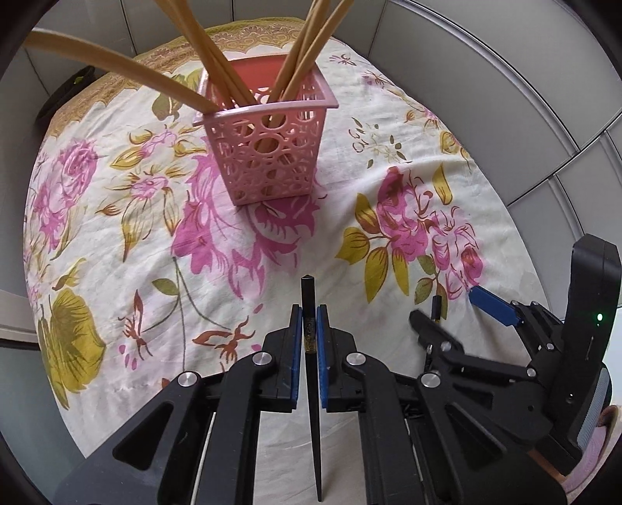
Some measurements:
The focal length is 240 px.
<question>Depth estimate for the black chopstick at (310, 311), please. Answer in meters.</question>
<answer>0.115 meters.</answer>
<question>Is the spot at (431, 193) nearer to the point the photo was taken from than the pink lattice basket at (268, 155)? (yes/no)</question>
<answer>No.</answer>
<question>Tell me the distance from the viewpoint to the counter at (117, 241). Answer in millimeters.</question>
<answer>171 millimeters.</answer>
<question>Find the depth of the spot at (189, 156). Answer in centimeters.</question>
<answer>20.6 centimeters.</answer>
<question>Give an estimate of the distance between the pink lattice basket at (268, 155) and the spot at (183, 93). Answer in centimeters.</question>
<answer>7.6 centimeters.</answer>
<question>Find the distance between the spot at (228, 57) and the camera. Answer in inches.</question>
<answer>10.5 inches.</answer>
